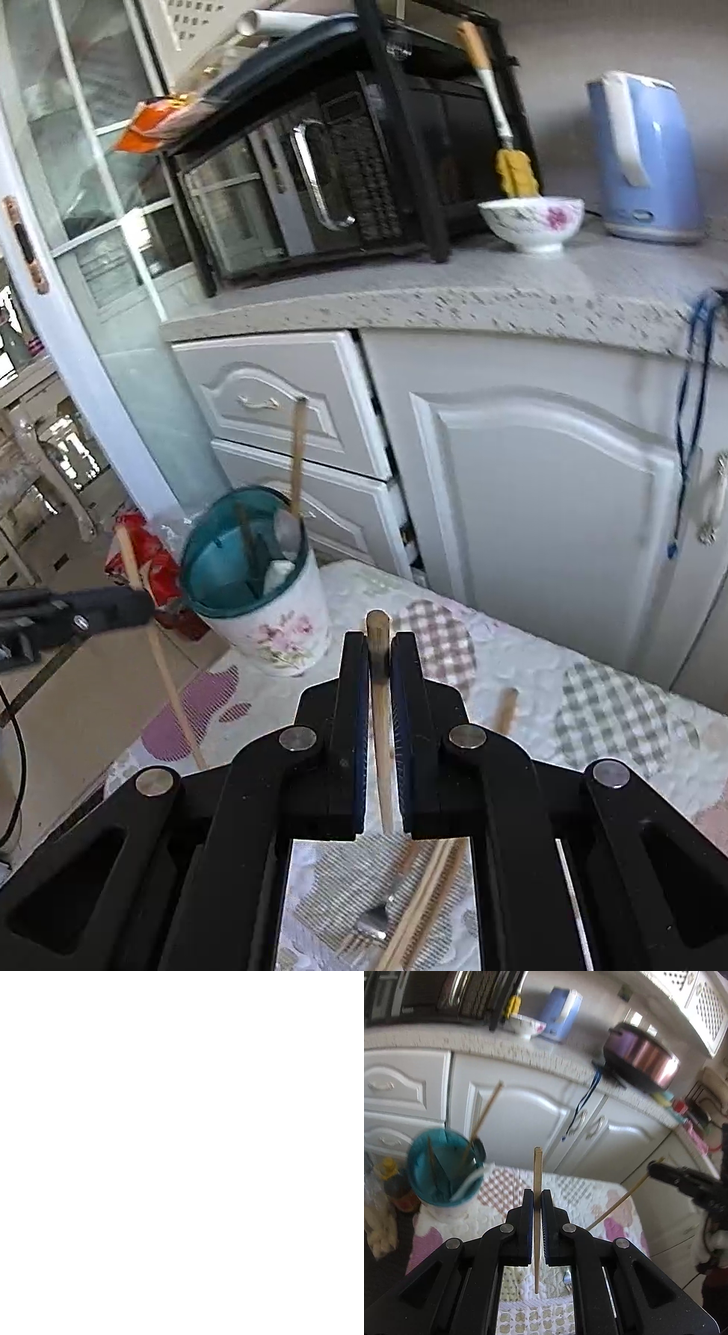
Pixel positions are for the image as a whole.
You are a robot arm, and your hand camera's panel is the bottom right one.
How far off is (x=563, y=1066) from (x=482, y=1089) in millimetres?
221

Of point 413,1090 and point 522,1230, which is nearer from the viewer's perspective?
point 522,1230

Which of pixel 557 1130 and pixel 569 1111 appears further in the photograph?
pixel 557 1130

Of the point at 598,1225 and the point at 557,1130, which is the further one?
the point at 557,1130

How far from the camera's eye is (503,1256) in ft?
0.214

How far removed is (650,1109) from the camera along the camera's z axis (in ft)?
1.705

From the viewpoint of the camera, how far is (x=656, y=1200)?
668 mm

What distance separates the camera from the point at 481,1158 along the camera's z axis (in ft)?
0.825

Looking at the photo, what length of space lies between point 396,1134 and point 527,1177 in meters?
0.473

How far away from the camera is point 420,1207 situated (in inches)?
10.45

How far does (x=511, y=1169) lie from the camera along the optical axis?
1.377 ft

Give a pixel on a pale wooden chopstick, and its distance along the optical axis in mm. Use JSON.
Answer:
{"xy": [537, 1184], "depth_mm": 116}

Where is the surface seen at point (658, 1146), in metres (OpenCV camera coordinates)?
(0.553, -0.035, 0.715)

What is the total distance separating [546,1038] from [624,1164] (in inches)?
26.36

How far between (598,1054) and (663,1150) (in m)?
0.598

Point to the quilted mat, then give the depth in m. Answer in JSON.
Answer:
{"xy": [594, 1195], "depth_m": 0.472}

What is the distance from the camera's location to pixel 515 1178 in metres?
0.407

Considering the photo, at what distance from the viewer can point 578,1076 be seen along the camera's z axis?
41.0cm

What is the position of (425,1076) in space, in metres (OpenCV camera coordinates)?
(-0.305, -0.197, 0.330)
